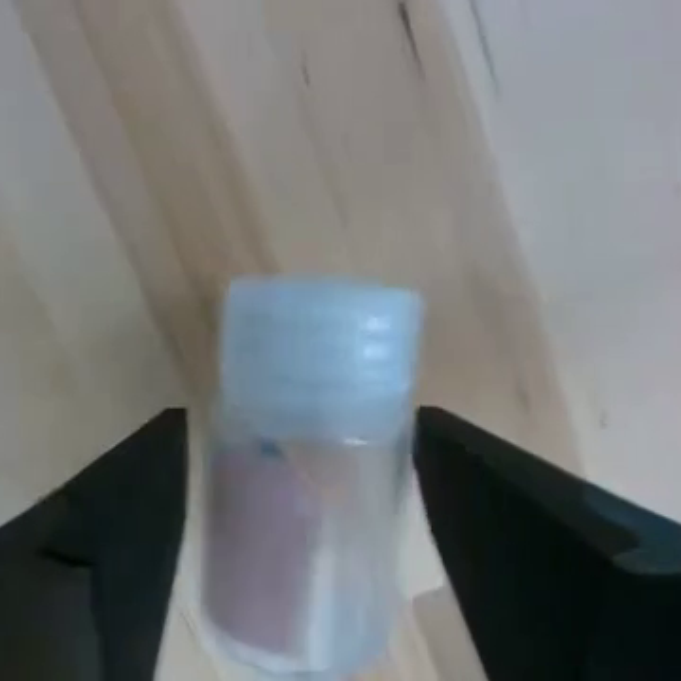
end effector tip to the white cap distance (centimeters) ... 2
